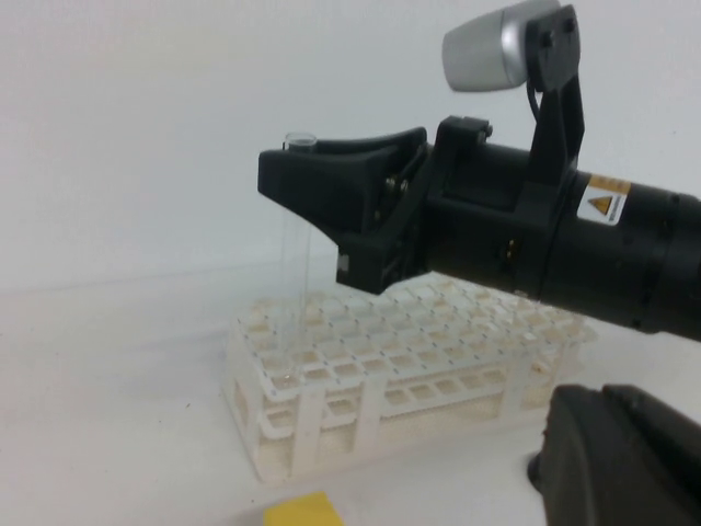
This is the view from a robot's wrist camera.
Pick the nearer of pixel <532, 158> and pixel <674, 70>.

Of pixel <532, 158> and pixel <674, 70>, the camera is closer to pixel <532, 158>.

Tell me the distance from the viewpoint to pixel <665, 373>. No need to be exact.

The depth at pixel <665, 373> is 0.53 meters.

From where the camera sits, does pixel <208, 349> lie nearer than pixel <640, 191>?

no

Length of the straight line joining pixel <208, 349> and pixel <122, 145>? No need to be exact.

The Euclidean distance from pixel <208, 349> to pixel <122, 145> measures 0.18 meters.

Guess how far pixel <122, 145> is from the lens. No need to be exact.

From the look of it, pixel <122, 145> is 0.55 meters from the camera.

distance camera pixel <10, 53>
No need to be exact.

Pixel <10, 53> sits 0.49 meters from the camera.

